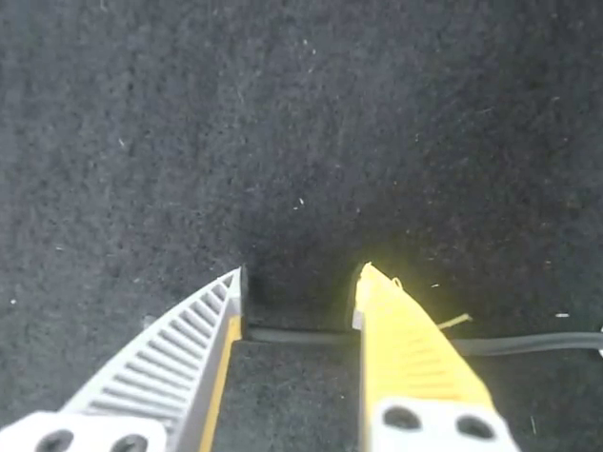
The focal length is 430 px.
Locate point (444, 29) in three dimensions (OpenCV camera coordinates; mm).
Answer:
(36, -50, 110)

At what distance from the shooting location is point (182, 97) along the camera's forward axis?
111 millimetres

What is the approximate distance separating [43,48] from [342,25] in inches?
2.95

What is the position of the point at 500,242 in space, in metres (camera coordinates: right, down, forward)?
(0.056, 0.005, 0.125)

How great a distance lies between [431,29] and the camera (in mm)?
110

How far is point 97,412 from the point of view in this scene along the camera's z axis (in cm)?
7.5

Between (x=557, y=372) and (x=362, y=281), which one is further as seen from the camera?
(x=557, y=372)

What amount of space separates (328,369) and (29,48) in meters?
0.12

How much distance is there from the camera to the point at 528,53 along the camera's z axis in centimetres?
11.3

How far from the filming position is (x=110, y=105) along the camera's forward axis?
110 millimetres

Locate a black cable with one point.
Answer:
(530, 343)

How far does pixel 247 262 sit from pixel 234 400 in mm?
46

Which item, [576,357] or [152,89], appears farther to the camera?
[576,357]

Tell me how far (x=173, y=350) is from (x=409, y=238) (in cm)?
6.9

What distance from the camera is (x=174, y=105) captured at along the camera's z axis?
0.365ft

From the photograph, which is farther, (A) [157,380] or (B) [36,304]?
(B) [36,304]

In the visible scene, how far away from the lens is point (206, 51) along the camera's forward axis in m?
0.11

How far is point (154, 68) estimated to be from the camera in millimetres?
109
